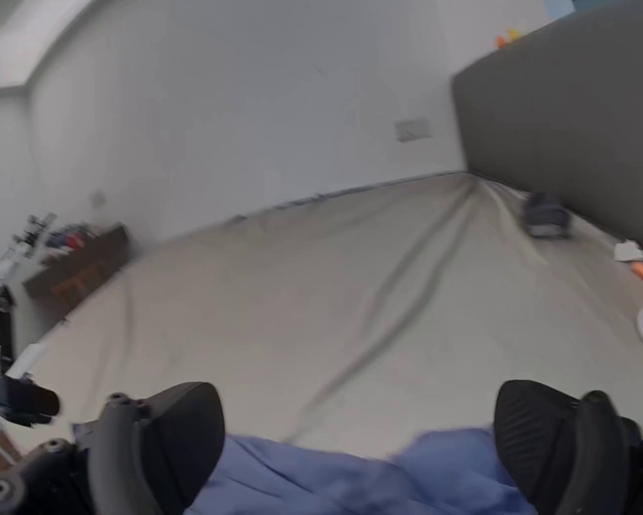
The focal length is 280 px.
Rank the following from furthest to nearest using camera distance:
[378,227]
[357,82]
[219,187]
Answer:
[219,187] > [357,82] > [378,227]

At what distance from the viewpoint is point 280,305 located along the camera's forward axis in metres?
0.582

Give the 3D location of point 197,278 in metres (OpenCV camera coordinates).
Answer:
(-0.416, 0.069, 0.891)

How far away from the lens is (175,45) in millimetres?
1228

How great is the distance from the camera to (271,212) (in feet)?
4.920

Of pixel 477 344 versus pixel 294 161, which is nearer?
pixel 477 344

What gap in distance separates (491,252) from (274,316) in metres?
0.462

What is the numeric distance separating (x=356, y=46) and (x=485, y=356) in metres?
1.471

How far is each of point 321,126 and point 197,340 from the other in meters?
1.199

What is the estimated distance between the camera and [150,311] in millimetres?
751

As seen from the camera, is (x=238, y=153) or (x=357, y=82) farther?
(x=238, y=153)

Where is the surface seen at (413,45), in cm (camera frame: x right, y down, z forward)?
(42.6, -107.7, 111.1)

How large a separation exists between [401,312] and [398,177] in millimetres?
1134

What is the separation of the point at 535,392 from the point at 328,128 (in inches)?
58.14

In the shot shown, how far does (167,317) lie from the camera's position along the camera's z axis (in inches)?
26.78

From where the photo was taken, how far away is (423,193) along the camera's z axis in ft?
3.519

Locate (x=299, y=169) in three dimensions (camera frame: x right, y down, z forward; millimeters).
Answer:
(-124, -466, 1466)

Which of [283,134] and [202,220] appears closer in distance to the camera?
[283,134]

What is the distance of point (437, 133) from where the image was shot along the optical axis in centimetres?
128.5

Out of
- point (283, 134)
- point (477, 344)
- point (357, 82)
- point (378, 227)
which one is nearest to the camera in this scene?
point (477, 344)

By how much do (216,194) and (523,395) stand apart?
171.5cm

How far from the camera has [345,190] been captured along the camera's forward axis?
1.479m

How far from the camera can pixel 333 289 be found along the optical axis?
58.1 centimetres
